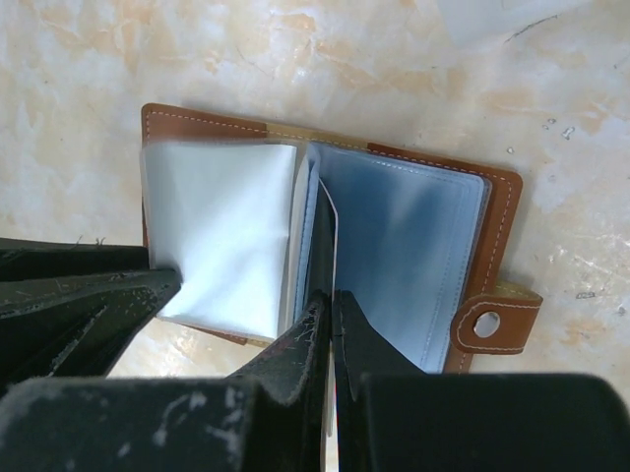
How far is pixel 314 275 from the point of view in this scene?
6.56 inches

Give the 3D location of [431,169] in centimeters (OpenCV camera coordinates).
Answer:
(4.3, -2.4, 15.3)

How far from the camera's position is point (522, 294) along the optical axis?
0.152 meters

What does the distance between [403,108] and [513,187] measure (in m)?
0.050

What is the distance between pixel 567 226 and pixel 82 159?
231 millimetres

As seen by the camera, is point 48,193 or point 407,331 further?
point 48,193

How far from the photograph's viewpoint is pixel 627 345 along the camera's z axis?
0.476 ft

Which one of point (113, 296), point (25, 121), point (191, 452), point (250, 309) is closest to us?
point (191, 452)

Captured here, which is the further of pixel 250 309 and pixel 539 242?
pixel 250 309

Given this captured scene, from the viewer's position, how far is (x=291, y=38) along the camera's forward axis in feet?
0.553

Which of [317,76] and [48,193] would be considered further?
[48,193]

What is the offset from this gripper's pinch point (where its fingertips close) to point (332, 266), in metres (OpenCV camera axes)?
(0.000, -0.009, 0.017)

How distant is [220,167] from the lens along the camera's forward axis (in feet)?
0.572

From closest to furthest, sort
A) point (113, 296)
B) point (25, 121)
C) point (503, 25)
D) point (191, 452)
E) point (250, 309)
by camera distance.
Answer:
point (191, 452), point (503, 25), point (113, 296), point (250, 309), point (25, 121)

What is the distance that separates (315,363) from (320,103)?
0.115 m

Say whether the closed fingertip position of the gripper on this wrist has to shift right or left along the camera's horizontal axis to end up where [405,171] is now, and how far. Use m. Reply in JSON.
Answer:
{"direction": "right", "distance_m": 0.026}

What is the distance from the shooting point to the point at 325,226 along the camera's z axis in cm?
16.4

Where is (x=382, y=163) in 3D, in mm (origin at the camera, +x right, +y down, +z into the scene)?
(26, -27, 160)

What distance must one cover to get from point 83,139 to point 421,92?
174 mm

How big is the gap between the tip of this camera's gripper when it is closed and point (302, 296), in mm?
26

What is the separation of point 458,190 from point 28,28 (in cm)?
22.6

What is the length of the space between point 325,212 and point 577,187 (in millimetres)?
90

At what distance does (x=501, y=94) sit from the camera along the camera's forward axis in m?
0.143

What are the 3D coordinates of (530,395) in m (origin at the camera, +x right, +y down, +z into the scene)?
(0.017, 0.012, 0.032)

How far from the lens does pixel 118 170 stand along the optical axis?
223 millimetres

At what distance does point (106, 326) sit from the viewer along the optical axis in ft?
0.550

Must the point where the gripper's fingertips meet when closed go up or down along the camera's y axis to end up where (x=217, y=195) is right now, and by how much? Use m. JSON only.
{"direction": "up", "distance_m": 0.038}
